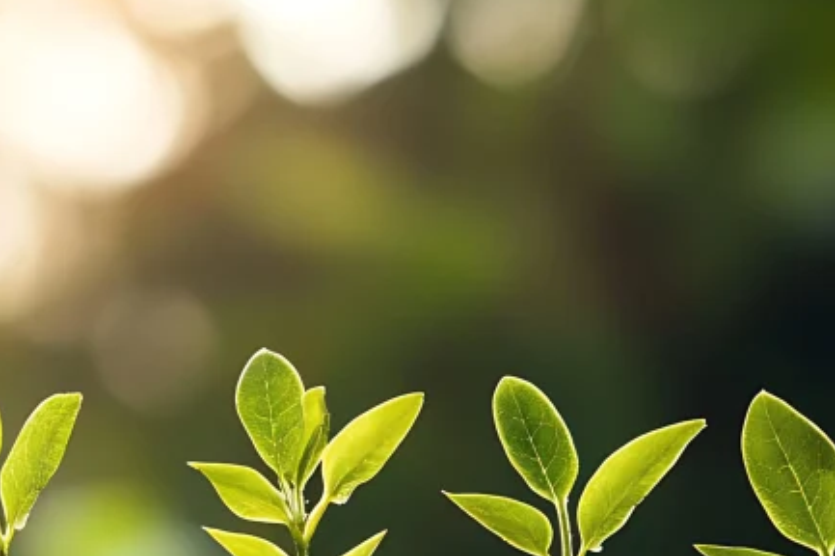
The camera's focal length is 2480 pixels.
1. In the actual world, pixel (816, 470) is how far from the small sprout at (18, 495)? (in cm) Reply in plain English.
Taking depth into account, pixel (816, 470) and the small sprout at (18, 495) are 16.3 centimeters apart.
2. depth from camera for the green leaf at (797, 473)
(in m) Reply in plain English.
The green leaf at (797, 473) appears at a camera distance of 0.501 meters.
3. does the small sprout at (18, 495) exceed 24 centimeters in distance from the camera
yes
